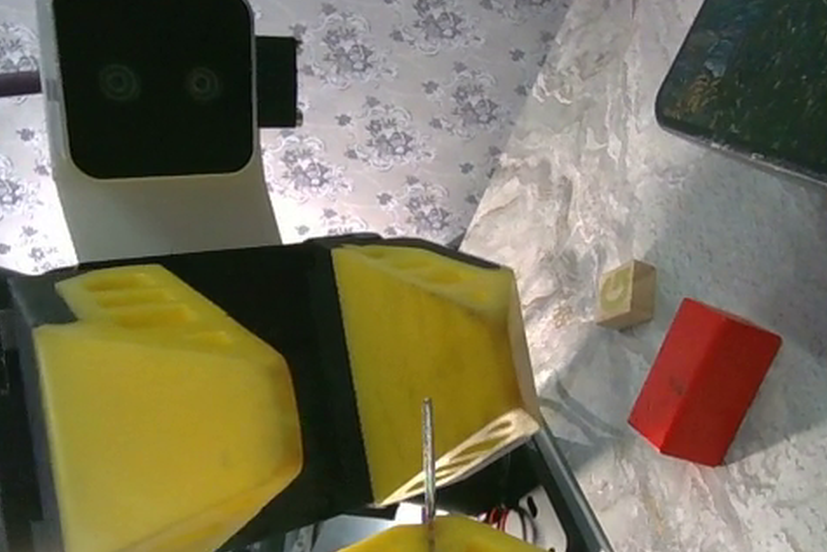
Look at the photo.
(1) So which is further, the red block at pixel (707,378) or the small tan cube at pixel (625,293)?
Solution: The small tan cube.
